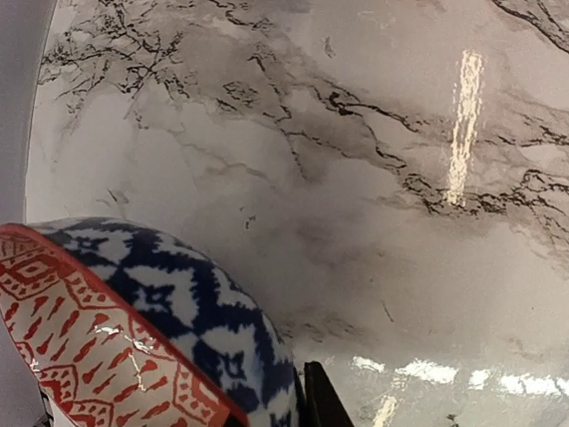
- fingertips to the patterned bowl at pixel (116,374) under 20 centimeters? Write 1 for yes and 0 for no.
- 1
